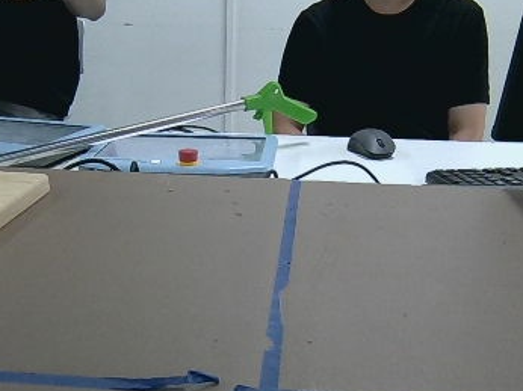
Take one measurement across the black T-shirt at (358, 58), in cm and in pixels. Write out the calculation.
Physical size ≈ 46.4 cm
Edge pixels: (283, 58), (487, 58)
Apparent size = 487 − 283 = 204 px
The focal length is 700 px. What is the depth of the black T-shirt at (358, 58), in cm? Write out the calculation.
Distance from the camera = focal length × physical size ÷ apparent size = 700 × 46.4 ÷ 204 = 159.2 cm
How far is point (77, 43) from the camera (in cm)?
174.3
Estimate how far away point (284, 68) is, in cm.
167.9
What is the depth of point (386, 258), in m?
0.533
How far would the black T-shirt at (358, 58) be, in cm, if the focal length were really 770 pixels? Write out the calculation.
Distance from the camera = focal length × physical size ÷ apparent size = 770 × 46.4 ÷ 204 = 175.1 cm
